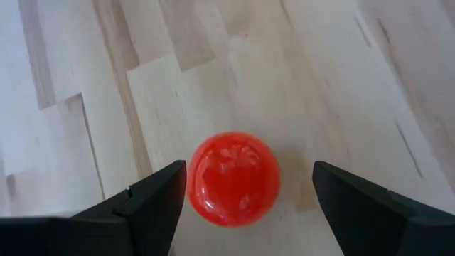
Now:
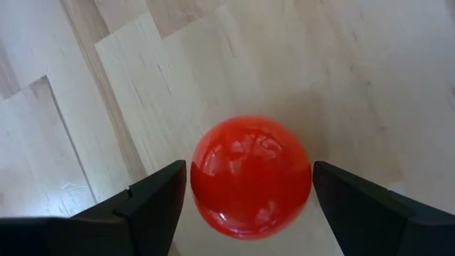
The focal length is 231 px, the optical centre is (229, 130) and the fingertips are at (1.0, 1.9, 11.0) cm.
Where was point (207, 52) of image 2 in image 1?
[215, 85]
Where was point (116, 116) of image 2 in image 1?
[135, 129]
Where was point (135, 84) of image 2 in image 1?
[155, 104]
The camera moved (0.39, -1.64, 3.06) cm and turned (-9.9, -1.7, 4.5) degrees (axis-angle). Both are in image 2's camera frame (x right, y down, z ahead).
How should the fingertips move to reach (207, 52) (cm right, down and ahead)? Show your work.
Same point in image 1: (215, 85)
Lens distortion: small
Without the rotation = (215, 85) rotated by (9.9, 1.7, -4.5) degrees = (216, 43)
Parallax in x = 216 - 207 = 9 px, too small to triangulate
Estimated depth ≈ 13.0 cm
Right of the camera = (x - centre x) × depth / focal length = (207 - 229) × 13.0 / 231 = -1.2 cm
Down from the camera = (y - centre y) × depth / focal length = (52 - 130) × 13.0 / 231 = -4.4 cm
Offset = (right, down, depth) - fingertips = (-1.2, -4.4, 13.0) - (1.0, 1.9, 11.0) = (-2.2, -6.3, 2.0) cm
Between the fingers? no
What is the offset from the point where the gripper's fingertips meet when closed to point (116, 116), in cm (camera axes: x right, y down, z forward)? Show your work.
Same point in image 1: (135, 129)
Lens distortion: small
Without the rotation = (135, 129) rotated by (9.9, 1.7, -4.5) degrees = (140, 96)
Parallax in x = 140 - 116 = 24 px
Pixels from centre = 140 - 229 = -89 px
Depth = (focal length × move right - pixels from centre × move ahead) / parallax = (231 × 0.39 - (-89) × 3.06) / 24 = (90.09 - (-272.34)) / 24 = 362.43 / 24 = 15.1 cm
Right of the camera = (x - centre x) × depth / focal length = (116 - 229) × 15.1 / 231 = -7.4 cm
Down from the camera = (y - centre y) × depth / focal length = (116 - 130) × 15.1 / 231 = -0.9 cm
Offset = (right, down, depth) - fingertips = (-7.4, -0.9, 15.1) - (1.0, 1.9, 11.0) = (-8.4, -2.8, 4.1) cm
Between the fingers? no
